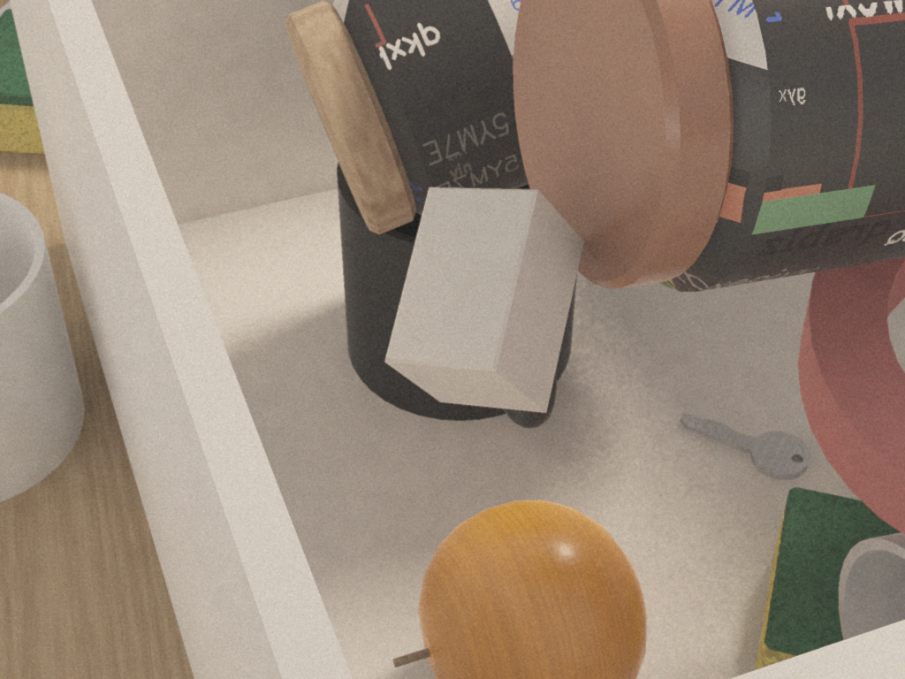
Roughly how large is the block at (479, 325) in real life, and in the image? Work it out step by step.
Physical span ~ 4.8 cm
Endpoints: (462, 403), (509, 189)
Apparent span = sqrt((509 - 462)**2 + (403 - 189)**2) = 219 px
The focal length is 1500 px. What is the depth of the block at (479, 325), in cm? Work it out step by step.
Distance from the camera = focal length * physical span / apparent span = 1500 * 4.8 / 219 = 32.9 cm
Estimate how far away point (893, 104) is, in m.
0.298
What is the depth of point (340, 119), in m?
0.420
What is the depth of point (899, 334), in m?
0.552
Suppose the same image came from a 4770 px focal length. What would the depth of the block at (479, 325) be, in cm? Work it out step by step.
Distance from the camera = focal length * physical span / apparent span = 4770 * 4.8 / 219 = 104.5 cm
